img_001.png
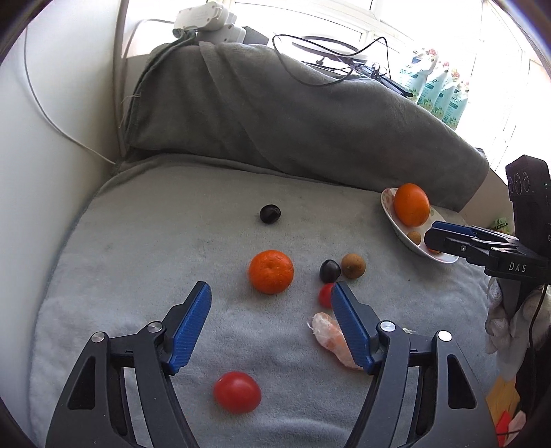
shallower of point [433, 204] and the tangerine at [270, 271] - the tangerine at [270, 271]
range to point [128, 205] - 229 mm
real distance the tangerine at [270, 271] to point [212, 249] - 71 mm
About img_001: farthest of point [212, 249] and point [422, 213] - point [422, 213]
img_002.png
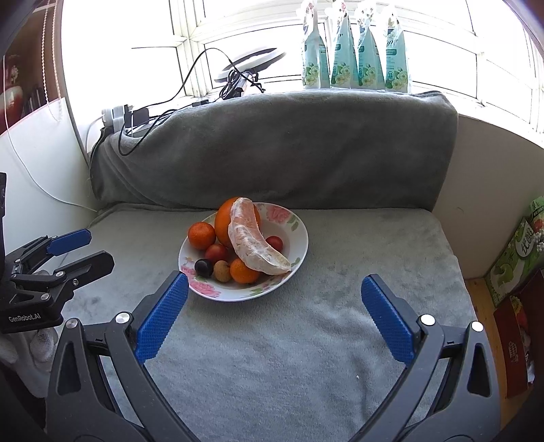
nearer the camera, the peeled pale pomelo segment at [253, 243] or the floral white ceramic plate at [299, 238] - the peeled pale pomelo segment
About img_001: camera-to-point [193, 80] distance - 228 mm
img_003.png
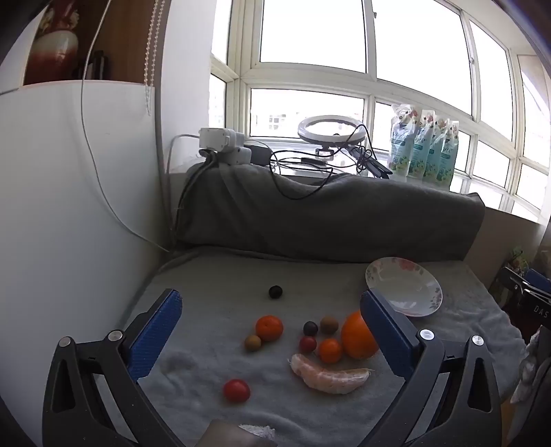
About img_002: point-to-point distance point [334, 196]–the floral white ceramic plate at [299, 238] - 111 mm
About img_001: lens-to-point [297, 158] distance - 325 mm
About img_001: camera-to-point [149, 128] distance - 253 mm
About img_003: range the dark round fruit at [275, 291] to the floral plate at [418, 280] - 318 mm
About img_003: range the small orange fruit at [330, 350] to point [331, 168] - 350 mm
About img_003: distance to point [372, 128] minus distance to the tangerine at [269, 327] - 718 mm
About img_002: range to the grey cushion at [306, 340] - 187 mm
